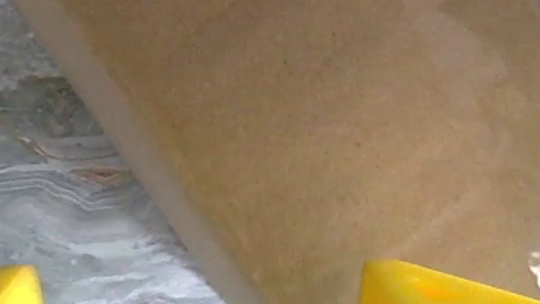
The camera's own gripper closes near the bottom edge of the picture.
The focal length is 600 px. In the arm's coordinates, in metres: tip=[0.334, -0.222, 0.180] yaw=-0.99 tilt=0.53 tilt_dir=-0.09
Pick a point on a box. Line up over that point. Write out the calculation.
Box: pixel (303, 9)
Where the gripper would land: (60, 142)
Gap right in the picture ~ 0.015 m
Gap up in the picture ~ 0.044 m
Picture right, in the arm's axes = (cos(yaw), sin(yaw)) = (cos(-0.99), sin(-0.99)) = (0.549, -0.836)
Picture up, in the arm's axes = (-sin(yaw), cos(yaw)) = (0.836, 0.549)
Move = gap right * picture right + gap up * picture up = 0.015 * (0.549, -0.836) + 0.044 * (0.836, 0.549) = (0.045, 0.012) m
New position = tip + move = (0.334, -0.222) + (0.045, 0.012) = (0.379, -0.210) m
Length of the move = sqrt(0.045**2 + 0.012**2) = 0.047 m
Lined up already (within 0.02 m)? 0.047 >= 0.02, so no
